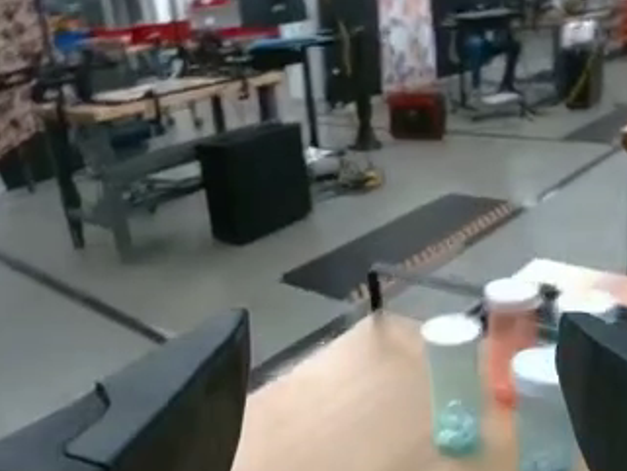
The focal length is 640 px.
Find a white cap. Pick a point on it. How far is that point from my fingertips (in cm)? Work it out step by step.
Where the fingertips would meet: at (418, 342), depth ≈ 11.0 cm
White cap: at (514, 296), depth ≈ 30.3 cm
Ahead = object depth − fingertip depth = 30.3 − 11.0 = 19.3 cm
Right of the fingertips ≈ 6.4 cm
Down from the fingertips ≈ 1.2 cm
Straight-line distance = √(ahead² + right² + down²) = √(19.3² + 6.4² + 1.2²) = 20.4 cm
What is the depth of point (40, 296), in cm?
298.4
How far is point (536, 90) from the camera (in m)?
5.334
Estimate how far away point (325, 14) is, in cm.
416.5
